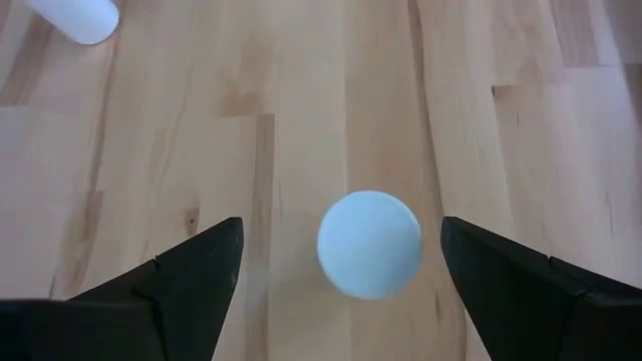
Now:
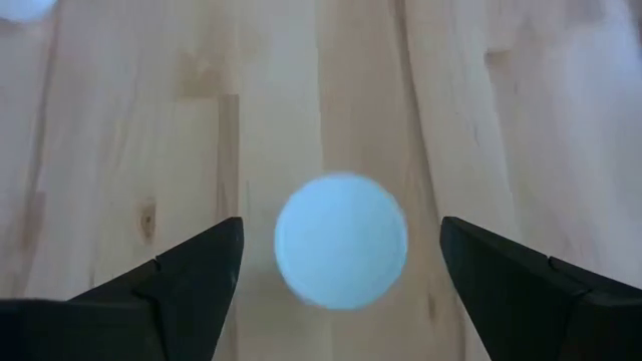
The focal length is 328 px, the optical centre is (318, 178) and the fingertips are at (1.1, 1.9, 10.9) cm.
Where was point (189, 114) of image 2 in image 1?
[229, 130]
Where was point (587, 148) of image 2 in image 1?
[581, 173]
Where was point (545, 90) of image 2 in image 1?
[544, 122]
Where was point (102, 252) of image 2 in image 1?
[151, 248]
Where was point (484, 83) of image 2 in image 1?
[489, 112]
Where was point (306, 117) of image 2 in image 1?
[332, 135]
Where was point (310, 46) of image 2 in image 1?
[338, 74]
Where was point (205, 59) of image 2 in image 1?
[245, 82]
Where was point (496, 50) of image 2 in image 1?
[501, 85]
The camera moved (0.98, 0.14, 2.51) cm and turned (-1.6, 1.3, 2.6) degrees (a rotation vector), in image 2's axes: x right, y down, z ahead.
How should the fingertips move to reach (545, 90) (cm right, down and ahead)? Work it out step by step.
Same point in image 1: (544, 122)
Lens distortion: small, but the shift is too small to rely on once the turn is undone
Depth ≈ 16.8 cm
Right of the camera ≈ 11.8 cm
Down from the camera ≈ -4.5 cm
Offset = (right, down, depth) − fingertips = (11.8, -4.5, 16.8) − (1.1, 1.9, 10.9) = (10.7, -6.4, 5.9) cm
Between the fingers? no
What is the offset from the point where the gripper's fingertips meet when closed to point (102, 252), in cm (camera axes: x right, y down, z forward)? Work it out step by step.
Same point in image 1: (151, 248)
Lens distortion: small
Corrected for the turn = (151, 248) rotated by (1.6, -1.3, -2.6) degrees = (146, 247)
Shift in x = 146 − 102 = 44 px
Pixels from centre = 146 − 318 = -172 px
Depth = (focal length × move right − pixels from centre × move ahead) ÷ shift = (328 × 0.98 − (-172) × 2.51) ÷ 44 = (321.44 − (-431.72)) ÷ 44 = 753.16 ÷ 44 = 17.1 cm
Right of the camera = (x − centre x) × depth ÷ focal length = (102 − 318) × 17.1 ÷ 328 = -11.3 cm
Down from the camera = (y − centre y) × depth ÷ focal length = (252 − 178) × 17.1 ÷ 328 = 3.9 cm
Offset = (right, down, depth) − fingertips = (-11.3, 3.9, 17.1) − (1.1, 1.9, 10.9) = (-12.4, 2.0, 6.2) cm
Between the fingers? no
